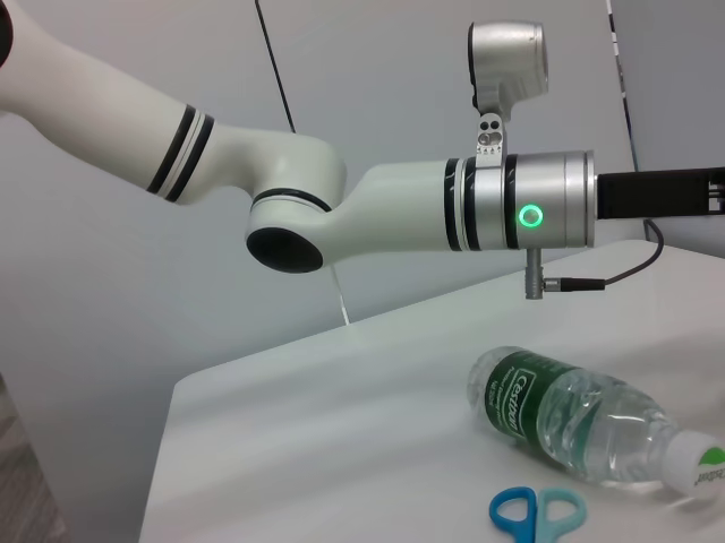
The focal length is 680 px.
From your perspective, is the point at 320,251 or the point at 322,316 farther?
the point at 322,316

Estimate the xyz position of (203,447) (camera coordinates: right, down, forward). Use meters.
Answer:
(-0.144, 0.151, 0.597)

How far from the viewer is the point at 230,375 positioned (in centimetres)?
76.4

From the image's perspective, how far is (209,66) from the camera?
0.75 meters

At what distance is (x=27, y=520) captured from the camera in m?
2.03

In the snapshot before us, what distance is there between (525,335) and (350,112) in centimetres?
32.8

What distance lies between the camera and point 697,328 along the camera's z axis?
1.889 ft

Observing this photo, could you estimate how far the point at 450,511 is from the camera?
41.7 centimetres

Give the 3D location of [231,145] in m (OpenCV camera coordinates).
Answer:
(-0.095, -0.088, 0.470)

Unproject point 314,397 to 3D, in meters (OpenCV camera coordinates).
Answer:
(-0.052, 0.116, 0.639)

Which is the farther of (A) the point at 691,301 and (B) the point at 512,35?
(A) the point at 691,301

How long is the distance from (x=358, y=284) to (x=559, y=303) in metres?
0.25

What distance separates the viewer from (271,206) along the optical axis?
44.9 cm

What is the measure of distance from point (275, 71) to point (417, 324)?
323 millimetres

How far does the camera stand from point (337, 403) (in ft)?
2.02

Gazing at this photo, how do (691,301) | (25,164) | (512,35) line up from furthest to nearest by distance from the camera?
(25,164)
(691,301)
(512,35)

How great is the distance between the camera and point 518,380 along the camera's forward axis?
44.0 cm

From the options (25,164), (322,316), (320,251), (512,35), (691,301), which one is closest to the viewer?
(512,35)

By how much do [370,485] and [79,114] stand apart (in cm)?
30.6

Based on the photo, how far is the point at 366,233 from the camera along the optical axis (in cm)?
42.9

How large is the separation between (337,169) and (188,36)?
356 millimetres

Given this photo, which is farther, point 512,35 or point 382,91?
point 382,91

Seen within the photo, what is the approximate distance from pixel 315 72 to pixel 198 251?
244 millimetres
